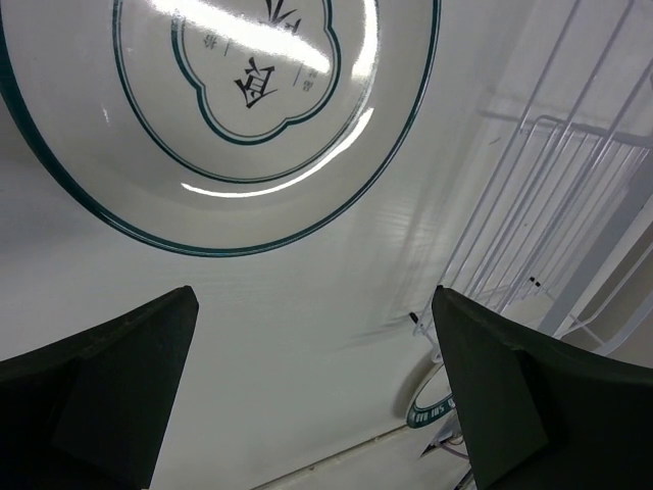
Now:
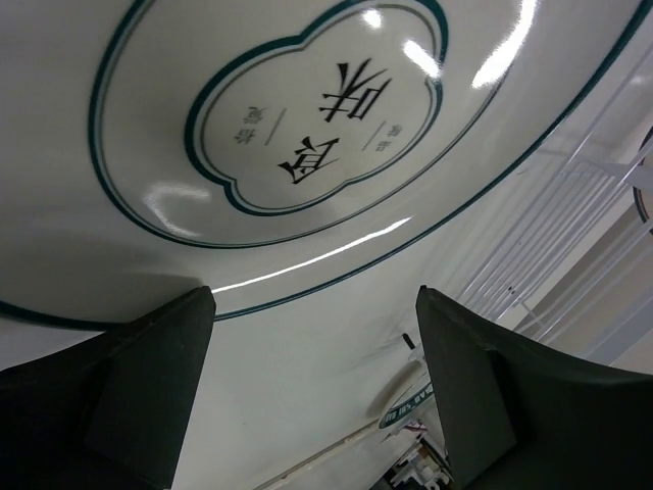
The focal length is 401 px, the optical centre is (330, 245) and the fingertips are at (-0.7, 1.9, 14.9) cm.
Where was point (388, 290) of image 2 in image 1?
[375, 253]
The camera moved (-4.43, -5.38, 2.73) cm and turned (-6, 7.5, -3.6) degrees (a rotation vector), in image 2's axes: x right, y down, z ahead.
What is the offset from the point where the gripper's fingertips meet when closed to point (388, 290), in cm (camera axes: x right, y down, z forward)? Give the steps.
Same point in image 1: (375, 253)
Lens distortion: small
Without the rotation = (375, 253) rotated by (6, -7.5, 3.6) degrees = (323, 212)
Parallax in y = 212 − 290 = -78 px
Pixels from centre = 212 − 245 = -33 px
Depth = (focal length × move down − pixels from centre × move ahead) / parallax = (401 × (-5.38) − (-33) × 2.73) / (-78) = (-2157.38 − (-90.09)) / (-78) = -2067.29 / (-78) = 26.5 cm
Right of the camera = (x − centre x) × depth / focal length = (388 − 330) × 26.5 / 401 = 3.8 cm
Down from the camera = (y − centre y) × depth / focal length = (290 − 245) × 26.5 / 401 = 3.0 cm
Offset = (right, down, depth) − fingertips = (3.8, 3.0, 26.5) − (-0.7, 1.9, 14.9) = (4.5, 1.1, 11.6) cm
Between the fingers? no
